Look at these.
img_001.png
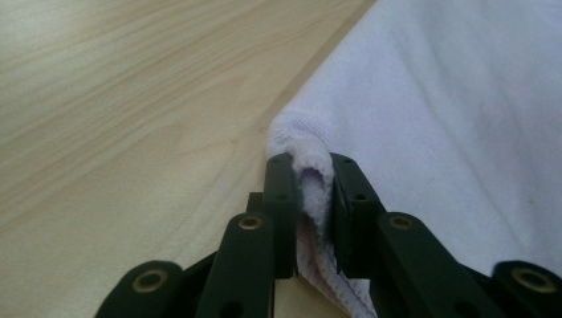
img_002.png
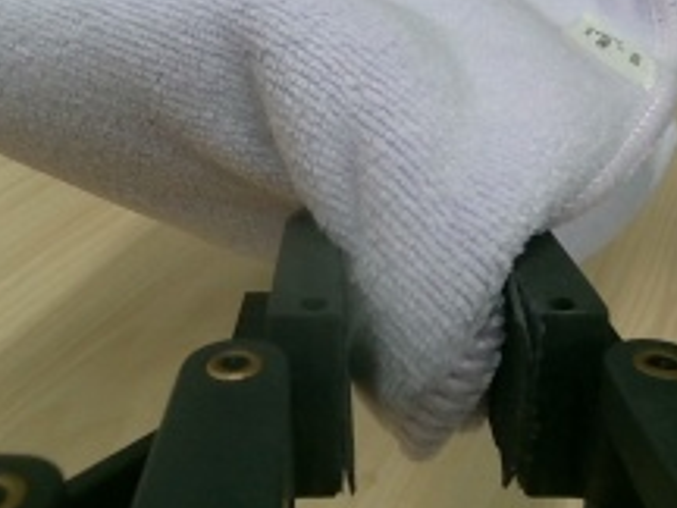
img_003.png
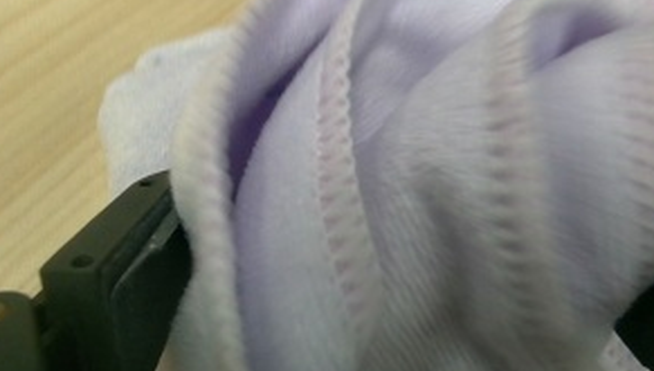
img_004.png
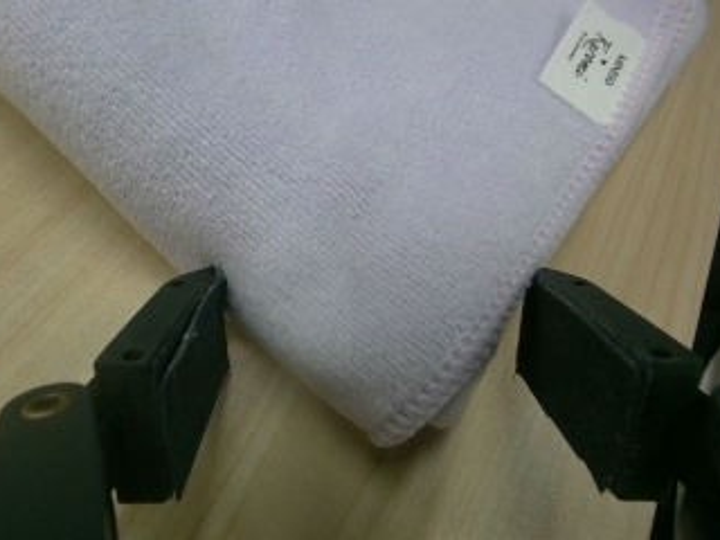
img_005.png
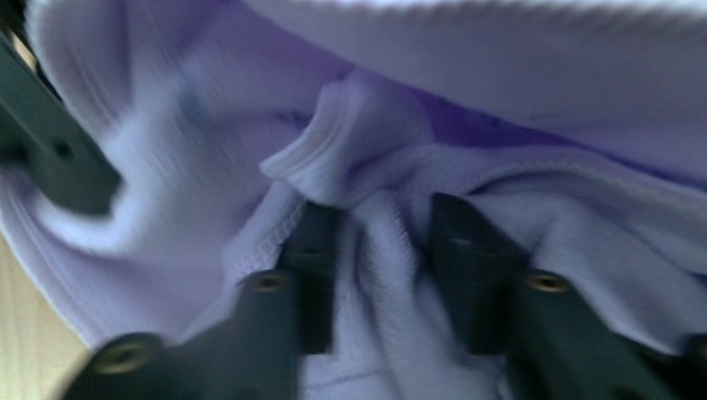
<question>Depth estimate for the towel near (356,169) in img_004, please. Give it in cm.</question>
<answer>9.9 centimeters.</answer>
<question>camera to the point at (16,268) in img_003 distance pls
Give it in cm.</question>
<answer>16.1 centimeters.</answer>
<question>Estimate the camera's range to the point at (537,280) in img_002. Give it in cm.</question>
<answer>8.5 centimeters.</answer>
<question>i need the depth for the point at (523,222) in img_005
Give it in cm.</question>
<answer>10.4 centimeters.</answer>
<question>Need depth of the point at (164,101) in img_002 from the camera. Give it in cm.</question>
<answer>10.0 centimeters.</answer>
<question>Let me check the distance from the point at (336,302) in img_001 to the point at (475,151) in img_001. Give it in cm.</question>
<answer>12.2 centimeters.</answer>
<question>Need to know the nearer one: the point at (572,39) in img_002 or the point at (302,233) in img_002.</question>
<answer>The point at (302,233) in img_002.</answer>
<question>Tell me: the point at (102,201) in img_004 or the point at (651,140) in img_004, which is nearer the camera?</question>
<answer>The point at (102,201) in img_004.</answer>
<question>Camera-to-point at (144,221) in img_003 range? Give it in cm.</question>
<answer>8.0 centimeters.</answer>
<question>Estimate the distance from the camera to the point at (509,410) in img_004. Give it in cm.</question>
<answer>12.0 centimeters.</answer>
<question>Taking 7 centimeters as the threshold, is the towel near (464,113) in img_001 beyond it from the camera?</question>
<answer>Yes.</answer>
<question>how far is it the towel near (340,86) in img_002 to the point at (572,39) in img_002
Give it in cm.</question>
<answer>8.4 centimeters.</answer>
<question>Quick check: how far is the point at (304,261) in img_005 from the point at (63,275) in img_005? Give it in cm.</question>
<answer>9.0 centimeters.</answer>
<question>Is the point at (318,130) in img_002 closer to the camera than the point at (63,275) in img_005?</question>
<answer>Yes.</answer>
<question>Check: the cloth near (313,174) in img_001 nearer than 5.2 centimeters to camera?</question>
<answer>No.</answer>
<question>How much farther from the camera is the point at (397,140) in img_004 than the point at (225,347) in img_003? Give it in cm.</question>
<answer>2.3 centimeters.</answer>
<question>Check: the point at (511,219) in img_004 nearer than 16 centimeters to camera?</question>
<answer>Yes.</answer>
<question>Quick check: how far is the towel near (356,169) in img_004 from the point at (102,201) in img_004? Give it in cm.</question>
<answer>6.0 centimeters.</answer>
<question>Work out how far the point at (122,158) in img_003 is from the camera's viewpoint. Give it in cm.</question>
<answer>17.2 centimeters.</answer>
